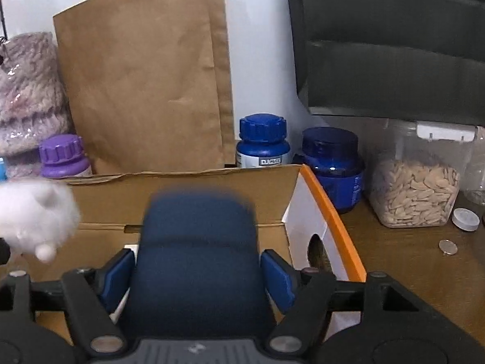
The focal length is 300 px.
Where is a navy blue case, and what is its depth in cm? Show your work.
Pixel: (197, 256)
Edge pixels: (135, 264), (260, 264)
Span in pixels = 260 - 135 = 125 px
Actual span ≈ 5.3 cm
Distance from the camera = focal length × actual span / span in pixels = 300 × 5.3 / 125 = 12.7 cm
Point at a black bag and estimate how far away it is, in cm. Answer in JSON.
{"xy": [401, 2], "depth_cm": 17.9}
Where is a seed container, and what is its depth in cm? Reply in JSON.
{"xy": [418, 182], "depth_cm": 24.9}
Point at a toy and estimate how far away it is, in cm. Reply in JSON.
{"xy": [29, 210], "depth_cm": 16.9}
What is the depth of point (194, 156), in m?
0.322
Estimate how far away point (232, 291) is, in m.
0.109
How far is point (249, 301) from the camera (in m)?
0.108
